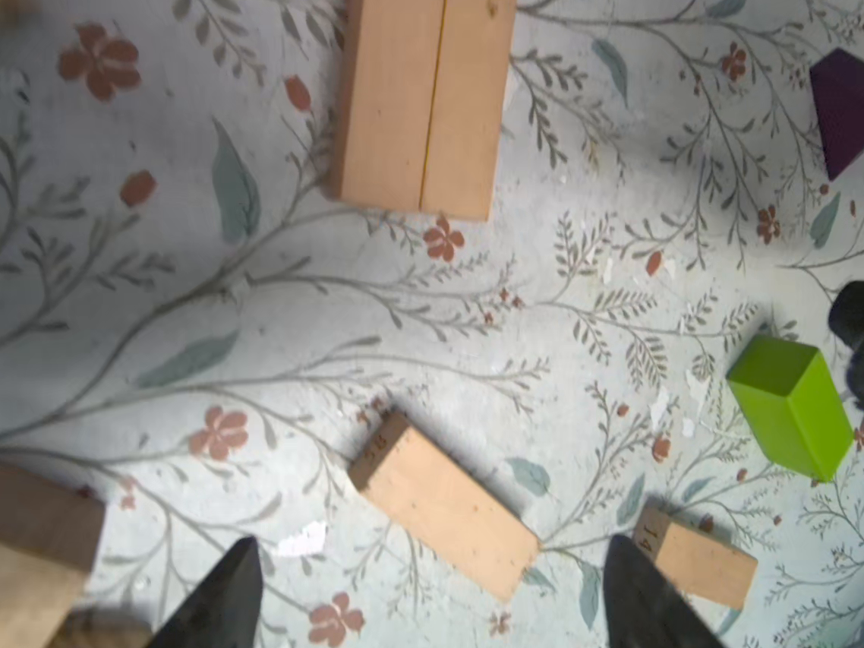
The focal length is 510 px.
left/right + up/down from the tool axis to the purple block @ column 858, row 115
right 0.209 meters, up 0.041 meters
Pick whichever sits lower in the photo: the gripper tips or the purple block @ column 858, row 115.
the gripper tips
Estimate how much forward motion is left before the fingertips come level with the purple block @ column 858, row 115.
0.190 meters
